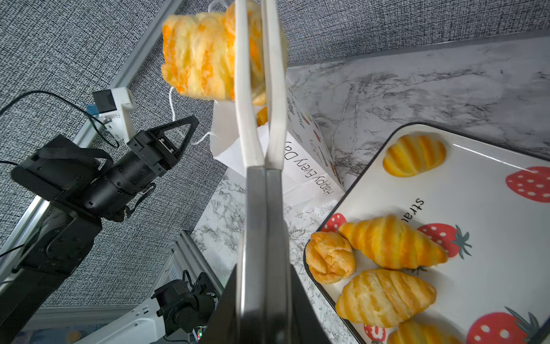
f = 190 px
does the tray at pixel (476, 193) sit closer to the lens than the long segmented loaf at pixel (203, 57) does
No
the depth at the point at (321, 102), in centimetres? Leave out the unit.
57.6
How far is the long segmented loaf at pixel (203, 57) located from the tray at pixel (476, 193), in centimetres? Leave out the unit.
41.3
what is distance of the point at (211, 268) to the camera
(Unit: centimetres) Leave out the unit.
56.8
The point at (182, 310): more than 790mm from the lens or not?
No
